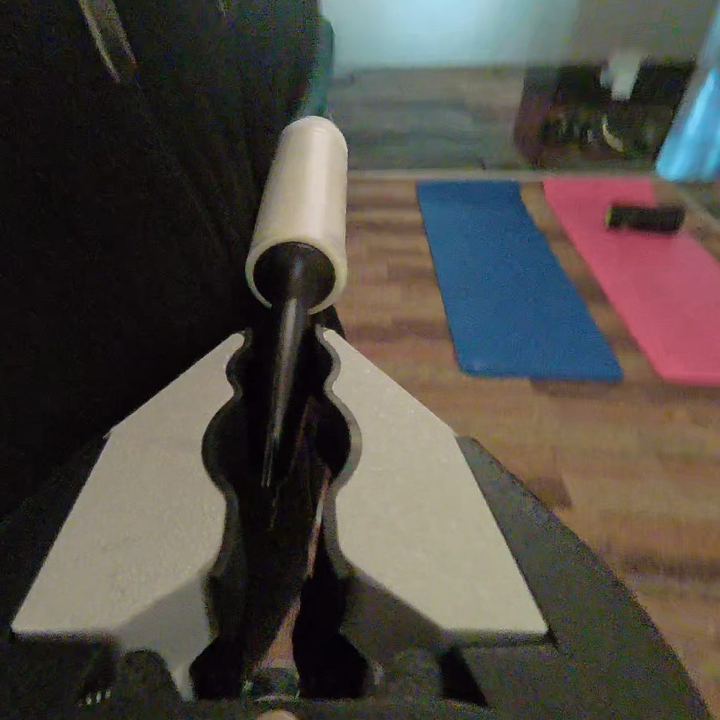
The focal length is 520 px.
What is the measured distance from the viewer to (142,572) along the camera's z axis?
64mm

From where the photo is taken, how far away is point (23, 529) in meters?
0.067

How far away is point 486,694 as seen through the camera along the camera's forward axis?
59 millimetres

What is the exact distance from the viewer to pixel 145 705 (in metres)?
0.048

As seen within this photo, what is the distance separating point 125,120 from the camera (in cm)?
11.0

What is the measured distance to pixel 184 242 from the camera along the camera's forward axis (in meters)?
0.135

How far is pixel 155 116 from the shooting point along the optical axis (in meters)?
0.119

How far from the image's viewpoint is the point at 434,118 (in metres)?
4.603

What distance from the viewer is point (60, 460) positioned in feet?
0.384
